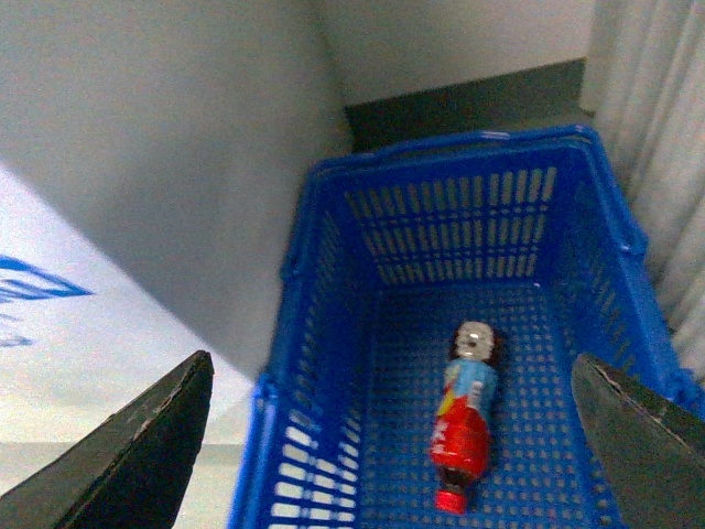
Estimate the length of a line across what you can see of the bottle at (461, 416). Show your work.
Physical size: about 6.1 cm
Endpoints: (437, 414), (488, 420)
Apparent size = sqrt((488 - 437)^2 + (420 - 414)^2) = 51 px
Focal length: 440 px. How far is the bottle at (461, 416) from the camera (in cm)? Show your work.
Distance from the camera = focal length * physical size / apparent size = 440 * 6.1 / 51 = 52.6 cm
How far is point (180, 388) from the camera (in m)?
0.084
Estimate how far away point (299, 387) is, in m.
0.433
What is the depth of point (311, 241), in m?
0.482
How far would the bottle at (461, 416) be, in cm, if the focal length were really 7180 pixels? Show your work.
Distance from the camera = focal length * physical size / apparent size = 7180 * 6.1 / 51 = 858.8 cm
